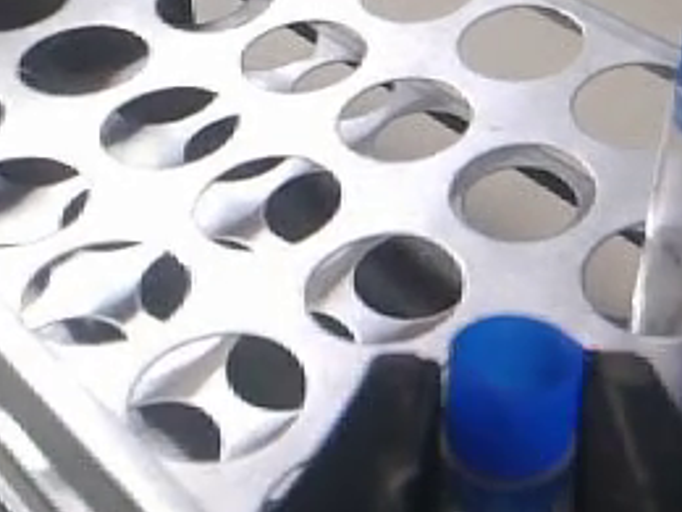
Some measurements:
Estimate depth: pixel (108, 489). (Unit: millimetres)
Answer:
161 mm
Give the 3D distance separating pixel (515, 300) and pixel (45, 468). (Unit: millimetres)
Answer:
80 mm
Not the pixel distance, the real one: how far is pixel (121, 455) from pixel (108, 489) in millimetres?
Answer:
4 mm
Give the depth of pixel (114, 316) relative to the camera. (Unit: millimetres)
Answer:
177 mm
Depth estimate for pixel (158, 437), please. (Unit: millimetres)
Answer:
161 mm
